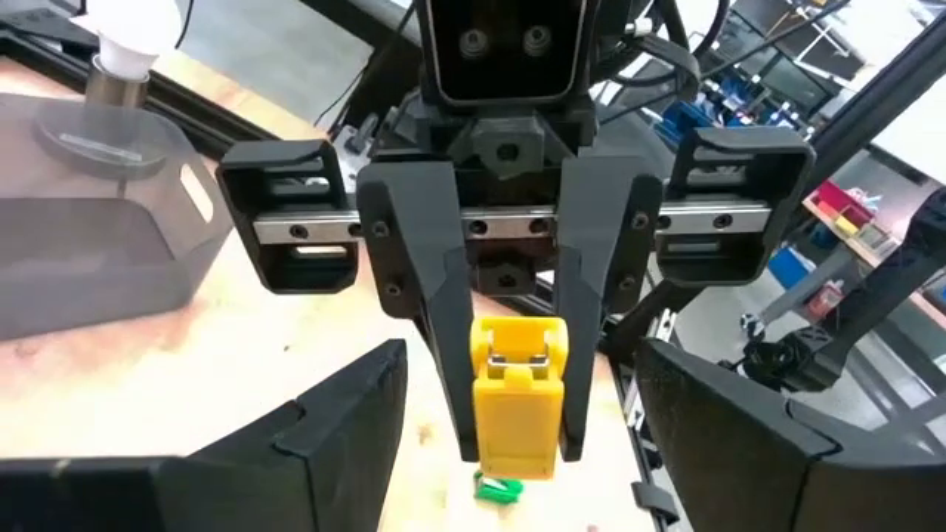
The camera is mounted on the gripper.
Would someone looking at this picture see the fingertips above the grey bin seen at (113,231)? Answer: no
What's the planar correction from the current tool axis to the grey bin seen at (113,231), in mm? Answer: 289 mm to the left, then 40 mm down
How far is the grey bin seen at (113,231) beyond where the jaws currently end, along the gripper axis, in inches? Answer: 10.0 in
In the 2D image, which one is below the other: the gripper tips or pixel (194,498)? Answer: pixel (194,498)
